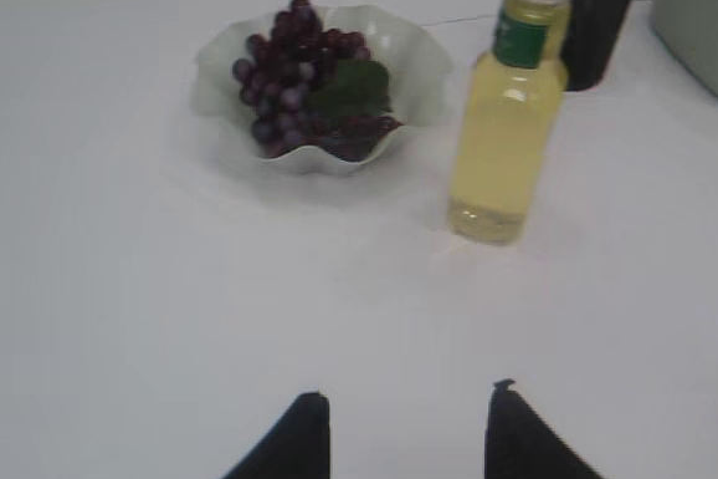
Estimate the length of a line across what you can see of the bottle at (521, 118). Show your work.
Physical span ≈ 5.4 cm
Edge pixels: (466, 107), (553, 125)
Apparent span = √((553 - 466)² + (125 - 107)²) = 89 px
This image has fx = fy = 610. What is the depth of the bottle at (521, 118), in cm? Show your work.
Depth = focal length × physical span / apparent span = 610 × 5.4 / 89 = 37.0 cm
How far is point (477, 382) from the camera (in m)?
0.39
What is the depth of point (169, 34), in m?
0.64
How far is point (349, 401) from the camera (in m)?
0.38
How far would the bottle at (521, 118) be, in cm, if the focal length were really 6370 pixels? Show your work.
Depth = focal length × physical span / apparent span = 6370 × 5.4 / 89 = 386.5 cm
